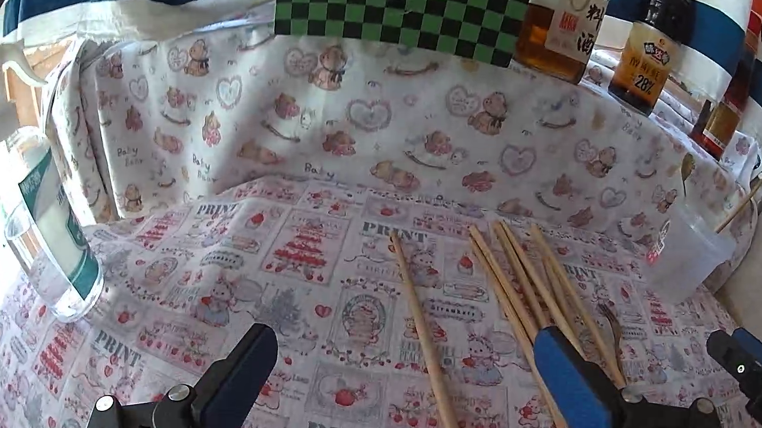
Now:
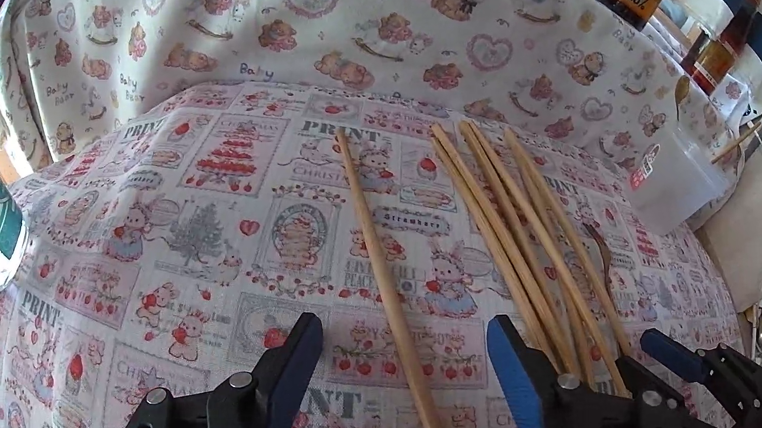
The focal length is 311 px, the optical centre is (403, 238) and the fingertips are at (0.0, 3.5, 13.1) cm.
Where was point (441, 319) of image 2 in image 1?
[474, 387]
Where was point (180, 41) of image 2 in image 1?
[252, 137]
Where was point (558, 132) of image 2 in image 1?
[579, 221]
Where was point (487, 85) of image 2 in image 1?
[515, 187]
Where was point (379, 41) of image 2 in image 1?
[425, 153]
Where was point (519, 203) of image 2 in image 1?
[541, 292]
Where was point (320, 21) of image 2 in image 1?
[375, 135]
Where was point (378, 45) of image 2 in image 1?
[424, 157]
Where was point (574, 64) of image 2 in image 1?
[590, 160]
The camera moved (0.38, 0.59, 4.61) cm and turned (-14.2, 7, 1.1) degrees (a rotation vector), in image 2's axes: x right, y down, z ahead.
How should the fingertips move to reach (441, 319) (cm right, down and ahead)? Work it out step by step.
Match in image 1: (474, 387)
Lens distortion: too large to triangulate
Estimated depth: about 14.5 cm
Right of the camera: about 1.9 cm
Down from the camera: about 3.9 cm
From the fingertips = (right, down, depth) - fingertips = (1.9, 3.9, 14.5) - (0.0, 3.5, 13.1) = (1.9, 0.4, 1.4) cm
Would closing now pinch that exact spot? maybe
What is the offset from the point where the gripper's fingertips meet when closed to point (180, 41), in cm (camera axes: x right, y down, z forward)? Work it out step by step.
Match in image 1: (252, 137)
Lens distortion: too large to triangulate
Estimated depth: about 15.7 cm
Right of the camera: about -17.2 cm
Down from the camera: about -15.3 cm
From the fingertips = (right, down, depth) - fingertips = (-17.2, -15.3, 15.7) - (0.0, 3.5, 13.1) = (-17.2, -18.8, 2.6) cm
Would closing now pinch that exact spot? no
